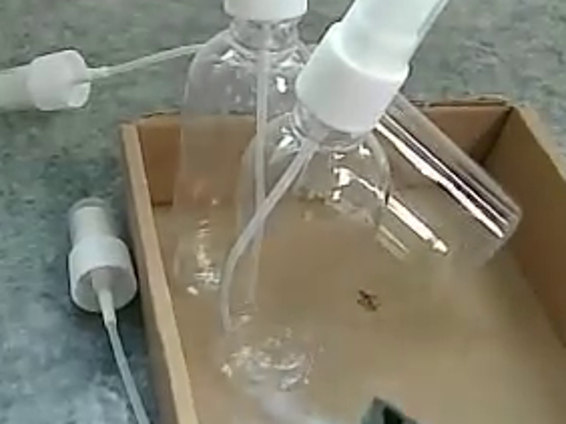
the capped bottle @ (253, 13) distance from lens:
27 cm
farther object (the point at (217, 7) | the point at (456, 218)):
the point at (217, 7)
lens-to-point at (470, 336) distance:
34 cm
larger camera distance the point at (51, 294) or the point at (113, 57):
the point at (113, 57)
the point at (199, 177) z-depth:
33 cm
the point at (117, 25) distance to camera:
44 cm
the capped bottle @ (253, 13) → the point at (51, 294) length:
12 cm
